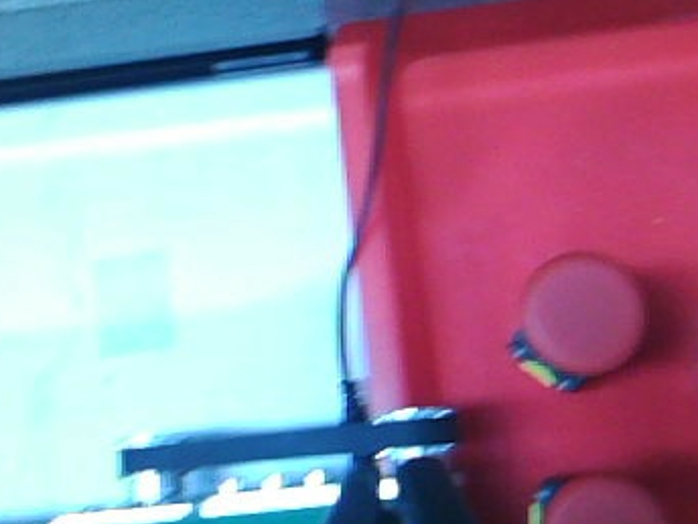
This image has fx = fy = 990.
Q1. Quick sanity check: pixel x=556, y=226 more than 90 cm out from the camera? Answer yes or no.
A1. No

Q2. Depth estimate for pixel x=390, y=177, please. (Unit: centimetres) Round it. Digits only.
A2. 38

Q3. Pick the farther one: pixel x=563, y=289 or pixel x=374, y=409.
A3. pixel x=374, y=409

